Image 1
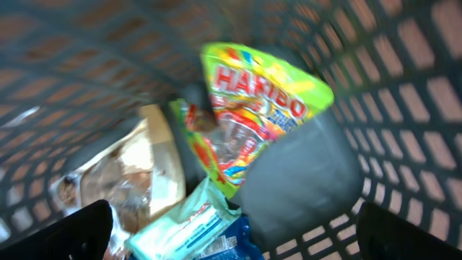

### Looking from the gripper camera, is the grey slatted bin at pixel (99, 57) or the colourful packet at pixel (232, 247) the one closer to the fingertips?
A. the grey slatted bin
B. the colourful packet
A.

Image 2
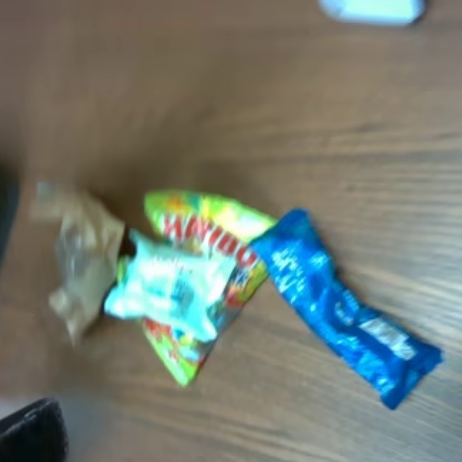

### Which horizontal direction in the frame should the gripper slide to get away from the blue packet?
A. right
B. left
B.

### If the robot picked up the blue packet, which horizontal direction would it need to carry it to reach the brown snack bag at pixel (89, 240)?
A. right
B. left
B.

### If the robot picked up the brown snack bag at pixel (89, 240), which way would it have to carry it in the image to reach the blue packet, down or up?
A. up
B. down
B.

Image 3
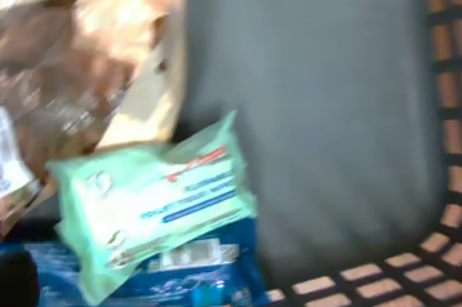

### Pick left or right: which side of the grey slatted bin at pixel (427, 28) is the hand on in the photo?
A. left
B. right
A.

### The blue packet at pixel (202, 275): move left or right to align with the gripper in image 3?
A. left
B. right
B.

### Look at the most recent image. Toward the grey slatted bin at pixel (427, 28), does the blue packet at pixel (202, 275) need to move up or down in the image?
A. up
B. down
A.

